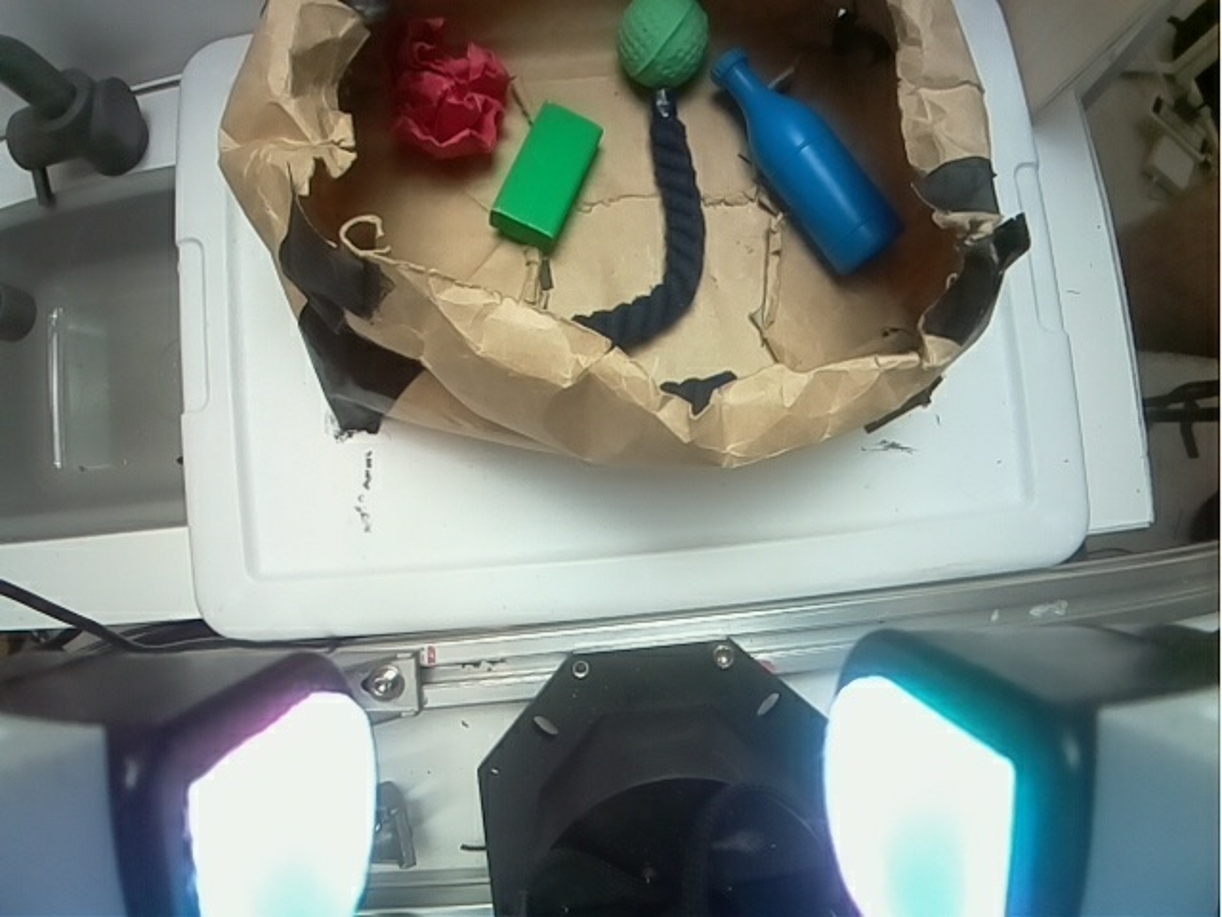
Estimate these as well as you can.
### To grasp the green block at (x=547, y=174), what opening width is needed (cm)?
3.2 cm, roughly.

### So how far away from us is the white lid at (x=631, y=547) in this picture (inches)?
11.5 in from the camera.

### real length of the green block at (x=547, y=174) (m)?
0.064 m, roughly.

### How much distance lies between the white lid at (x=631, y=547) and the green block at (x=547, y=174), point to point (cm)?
Around 17.2 cm.

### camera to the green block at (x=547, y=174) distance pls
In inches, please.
Around 10.9 in.

